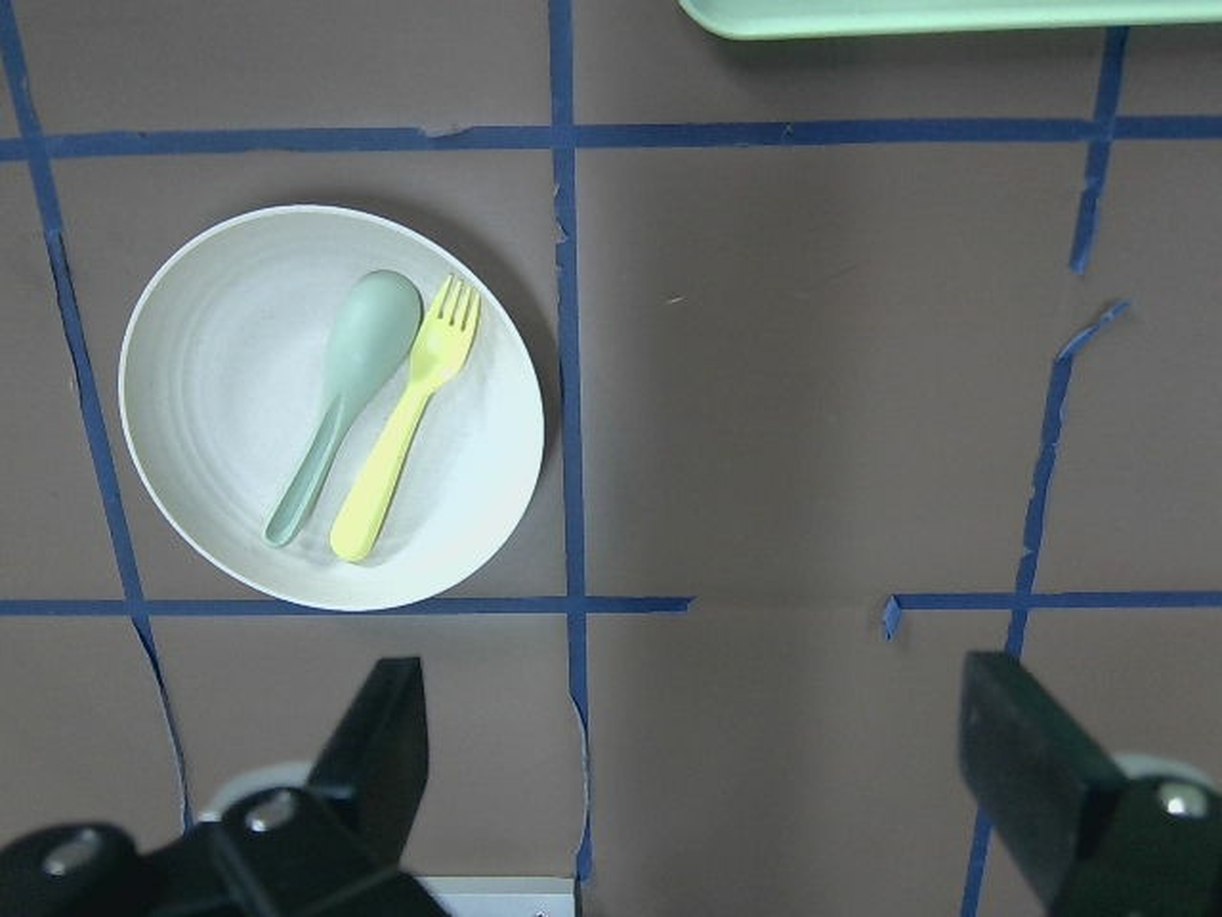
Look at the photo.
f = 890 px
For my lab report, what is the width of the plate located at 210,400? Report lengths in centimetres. 19.7 centimetres
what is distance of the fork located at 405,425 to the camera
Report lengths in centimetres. 43.1 centimetres
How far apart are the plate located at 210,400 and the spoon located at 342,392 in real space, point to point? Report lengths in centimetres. 7.0 centimetres
